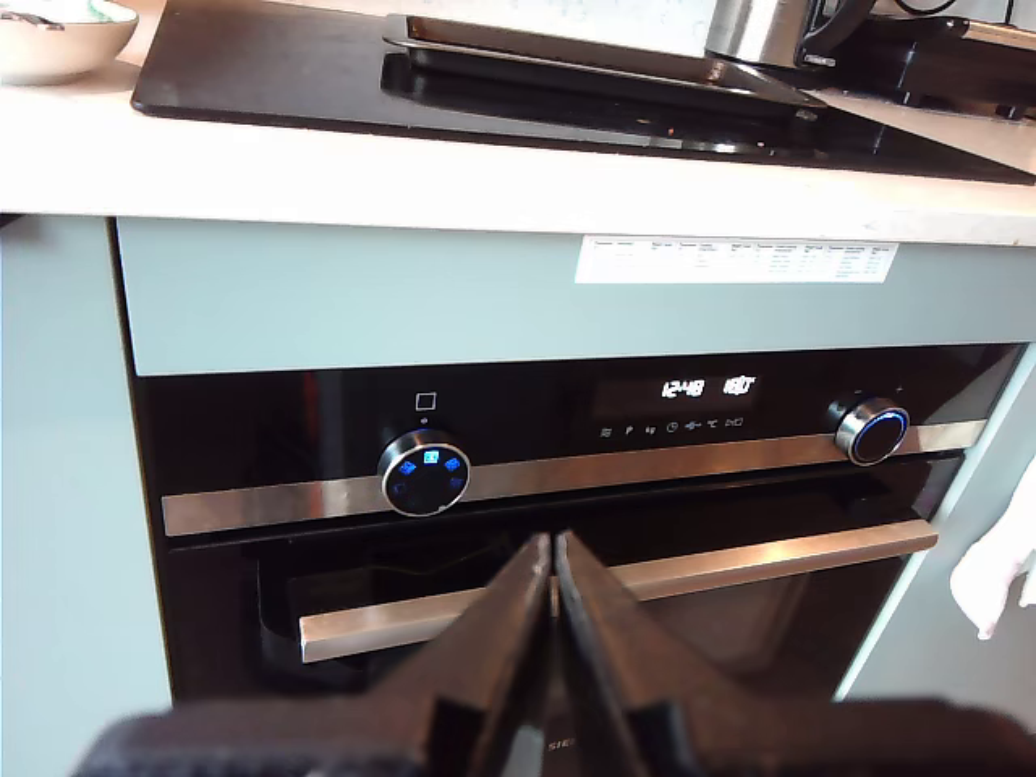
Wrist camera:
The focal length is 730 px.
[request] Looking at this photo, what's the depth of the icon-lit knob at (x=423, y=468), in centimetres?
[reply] It's 36.6cm away.
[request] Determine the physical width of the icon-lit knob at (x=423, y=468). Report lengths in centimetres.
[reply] I'd say 4.4cm.
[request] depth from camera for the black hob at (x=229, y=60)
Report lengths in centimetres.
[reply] Around 39.3cm.
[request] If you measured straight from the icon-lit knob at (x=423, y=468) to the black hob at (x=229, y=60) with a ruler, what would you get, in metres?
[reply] roughly 0.243m
